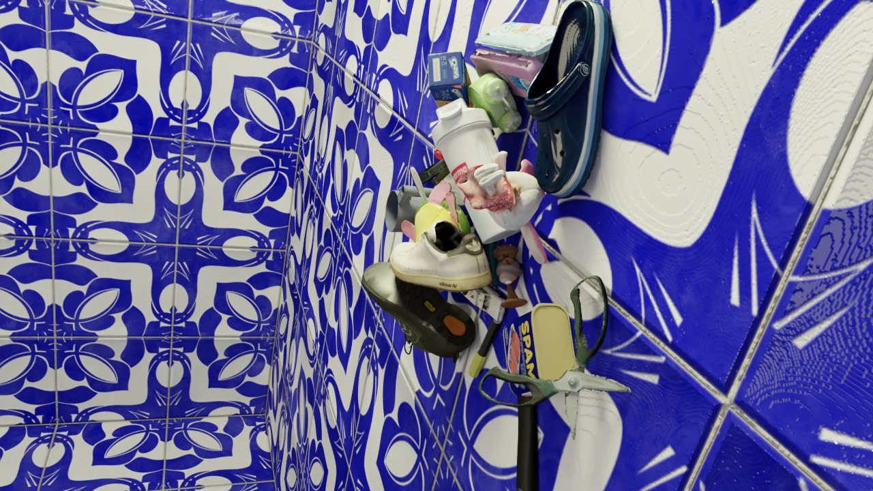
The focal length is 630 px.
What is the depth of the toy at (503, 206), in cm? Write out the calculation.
Edge pixels: (453, 175), (545, 252)
Actual span across the line of sight ≈ 16.3 cm
Apparent span = sqrt((545 - 453)^2 + (252 - 175)^2) = 120 px
Distance = focal length * actual span / apparent span = 630 * 16.3 / 120 = 85.6 cm
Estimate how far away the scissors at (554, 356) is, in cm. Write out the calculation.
Edge pixels: (479, 391), (605, 287)
Actual span across the line of sight ≈ 20.6 cm
Apparent span = sqrt((605 - 479)^2 + (391 - 287)^2) = 163 px
Distance = focal length * actual span / apparent span = 630 * 20.6 / 163 = 79.6 cm
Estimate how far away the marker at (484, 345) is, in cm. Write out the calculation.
Edge pixels: (495, 321), (471, 377)
Actual span across the line of sight ≈ 10.2 cm
Apparent span = sqrt((495 - 471)^2 + (377 - 321)^2) = 61 px
Distance = focal length * actual span / apparent span = 630 * 10.2 / 61 = 105.3 cm
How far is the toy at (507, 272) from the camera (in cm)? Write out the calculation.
Edge pixels: (504, 244), (514, 308)
Actual span across the line of sight ≈ 9.9 cm
Apparent span = sqrt((514 - 504)^2 + (308 - 244)^2) = 65 px
Distance = focal length * actual span / apparent span = 630 * 9.9 / 65 = 96.0 cm
